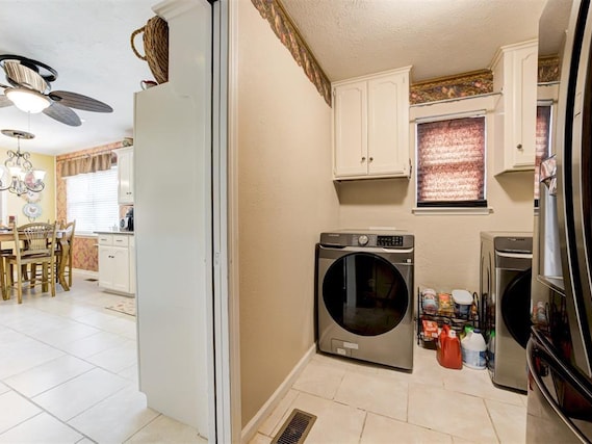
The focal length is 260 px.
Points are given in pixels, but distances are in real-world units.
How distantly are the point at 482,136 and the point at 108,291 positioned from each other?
4.90 meters

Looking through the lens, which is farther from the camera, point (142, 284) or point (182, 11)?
point (142, 284)

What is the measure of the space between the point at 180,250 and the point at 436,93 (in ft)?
8.24

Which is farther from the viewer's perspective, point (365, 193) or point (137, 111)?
point (365, 193)

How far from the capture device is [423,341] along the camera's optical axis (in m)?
2.16

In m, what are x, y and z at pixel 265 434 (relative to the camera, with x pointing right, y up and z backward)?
(-0.15, -1.04, -1.29)

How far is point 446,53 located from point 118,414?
317 centimetres

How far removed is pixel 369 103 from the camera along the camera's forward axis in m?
2.27

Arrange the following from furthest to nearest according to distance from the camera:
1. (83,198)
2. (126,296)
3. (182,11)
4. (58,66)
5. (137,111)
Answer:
(83,198), (126,296), (58,66), (137,111), (182,11)

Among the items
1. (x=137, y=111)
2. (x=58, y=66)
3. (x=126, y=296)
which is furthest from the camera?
(x=126, y=296)

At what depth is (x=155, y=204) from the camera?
1.36 metres

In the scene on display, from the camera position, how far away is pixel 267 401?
1.41 m

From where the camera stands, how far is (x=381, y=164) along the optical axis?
7.40ft

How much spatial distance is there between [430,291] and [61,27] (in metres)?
3.49

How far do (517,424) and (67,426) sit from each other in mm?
2272

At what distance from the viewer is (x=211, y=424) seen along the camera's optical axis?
1163mm

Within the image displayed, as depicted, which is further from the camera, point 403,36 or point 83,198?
point 83,198

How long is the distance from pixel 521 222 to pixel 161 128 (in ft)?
8.97

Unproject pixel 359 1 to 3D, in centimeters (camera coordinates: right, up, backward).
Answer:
(36, 124, -150)

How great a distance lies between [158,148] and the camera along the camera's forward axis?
4.44 feet

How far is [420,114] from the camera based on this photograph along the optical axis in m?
2.46

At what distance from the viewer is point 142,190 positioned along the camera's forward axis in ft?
4.59

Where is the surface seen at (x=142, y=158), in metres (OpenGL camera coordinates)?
(-0.83, 0.34, -1.40)
